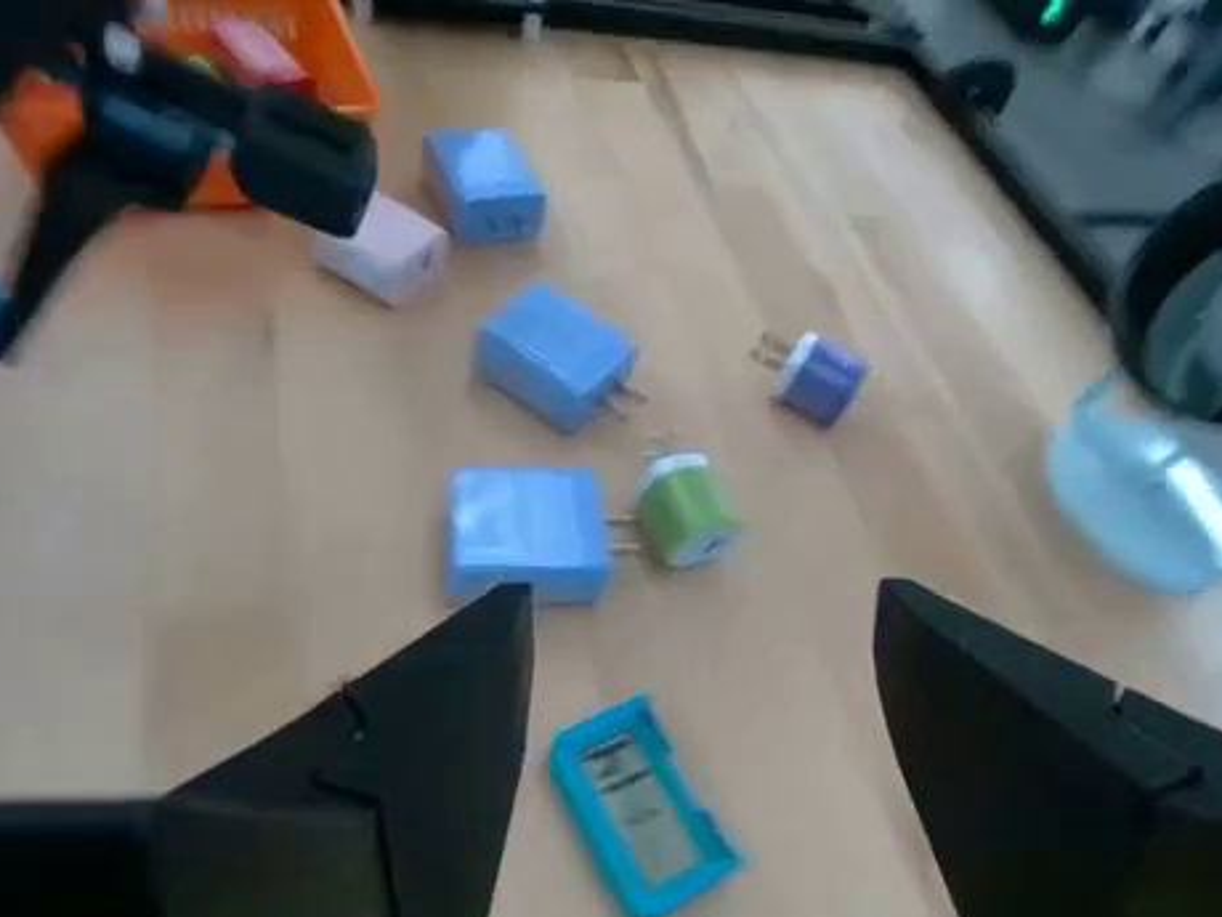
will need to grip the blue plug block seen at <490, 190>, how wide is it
54 mm
